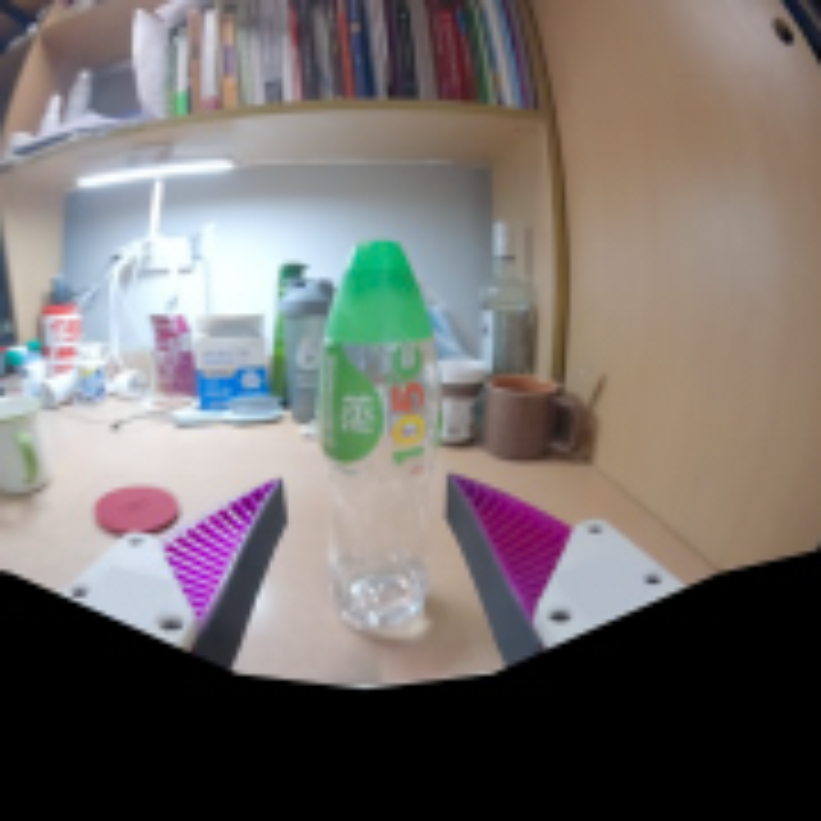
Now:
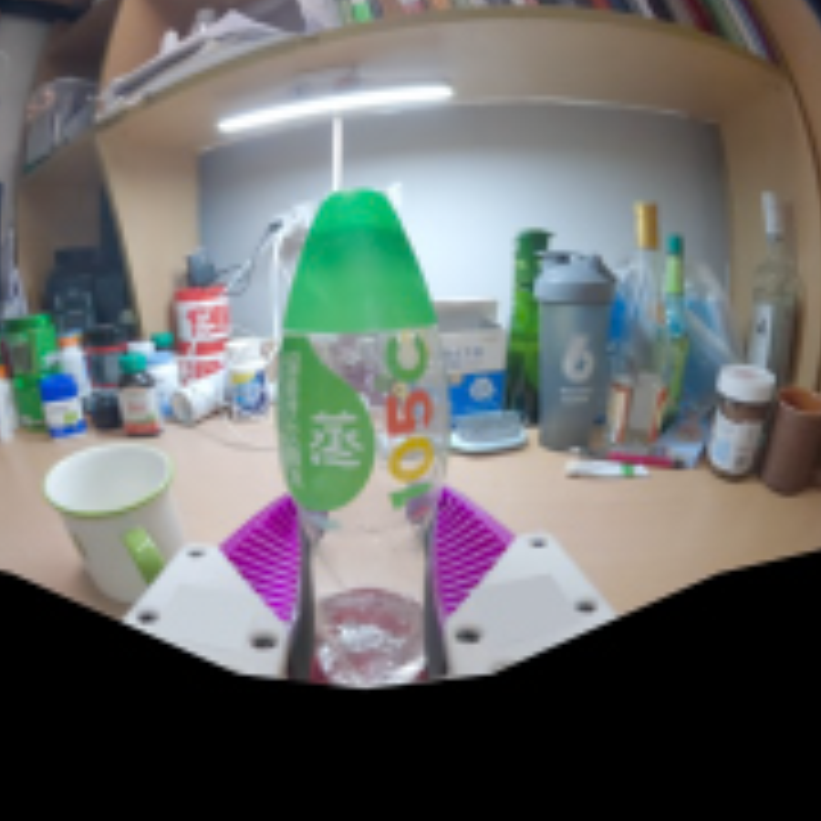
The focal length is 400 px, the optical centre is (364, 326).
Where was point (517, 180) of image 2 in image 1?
[302, 222]
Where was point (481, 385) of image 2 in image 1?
[250, 377]
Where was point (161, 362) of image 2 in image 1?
[32, 360]
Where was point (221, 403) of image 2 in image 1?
[73, 391]
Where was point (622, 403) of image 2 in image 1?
hidden
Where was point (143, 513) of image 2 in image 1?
[26, 422]
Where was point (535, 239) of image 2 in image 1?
[290, 270]
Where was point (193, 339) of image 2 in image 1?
[55, 344]
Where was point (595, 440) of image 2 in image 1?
hidden
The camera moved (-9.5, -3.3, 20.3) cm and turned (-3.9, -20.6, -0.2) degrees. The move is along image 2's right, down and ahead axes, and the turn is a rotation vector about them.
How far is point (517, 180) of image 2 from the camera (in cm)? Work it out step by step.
In image 1: (302, 222)
Lens distortion: too large to triangulate
Estimated depth ≈ 61.3 cm
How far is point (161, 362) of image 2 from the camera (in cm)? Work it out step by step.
In image 1: (32, 360)
Lens distortion: too large to triangulate
Estimated depth ≈ 52.2 cm
